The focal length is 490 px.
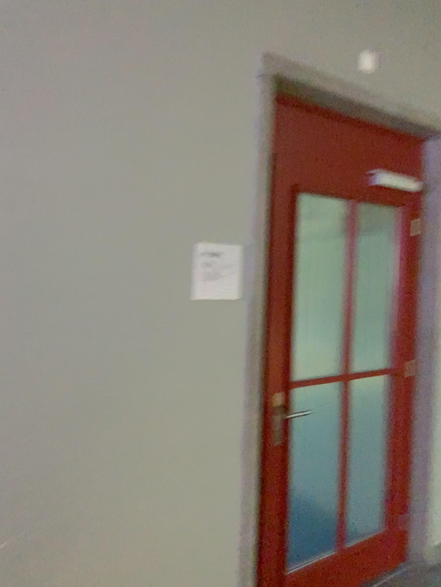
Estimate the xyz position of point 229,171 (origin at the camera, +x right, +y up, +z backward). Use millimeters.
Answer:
(38, 438, -1853)

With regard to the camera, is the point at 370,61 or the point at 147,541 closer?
the point at 147,541

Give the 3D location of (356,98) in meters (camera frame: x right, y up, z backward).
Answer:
(0.62, 0.86, -2.21)

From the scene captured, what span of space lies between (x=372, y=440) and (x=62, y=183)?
7.59 feet

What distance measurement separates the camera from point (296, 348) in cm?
220

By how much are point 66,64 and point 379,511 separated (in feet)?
8.92

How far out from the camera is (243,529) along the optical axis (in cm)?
195

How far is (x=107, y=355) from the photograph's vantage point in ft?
5.23

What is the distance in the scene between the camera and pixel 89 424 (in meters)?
1.56

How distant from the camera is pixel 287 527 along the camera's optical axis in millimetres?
2184

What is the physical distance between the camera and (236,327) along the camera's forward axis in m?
1.90

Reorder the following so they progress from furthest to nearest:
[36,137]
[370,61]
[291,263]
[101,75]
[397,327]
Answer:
[397,327], [370,61], [291,263], [101,75], [36,137]

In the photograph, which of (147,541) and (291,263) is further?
(291,263)

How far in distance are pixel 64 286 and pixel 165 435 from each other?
644 millimetres

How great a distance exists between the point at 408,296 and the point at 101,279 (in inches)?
77.1

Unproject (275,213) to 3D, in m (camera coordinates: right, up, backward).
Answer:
(0.24, 0.31, -2.06)

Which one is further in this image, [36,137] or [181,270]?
[181,270]

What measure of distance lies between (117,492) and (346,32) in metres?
2.15

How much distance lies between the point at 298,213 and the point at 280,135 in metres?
0.75

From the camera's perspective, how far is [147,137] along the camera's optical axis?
1645 millimetres

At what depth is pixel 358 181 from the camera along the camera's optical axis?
2385mm

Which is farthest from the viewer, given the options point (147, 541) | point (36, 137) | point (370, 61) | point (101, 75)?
point (370, 61)

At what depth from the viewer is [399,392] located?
2.78 m
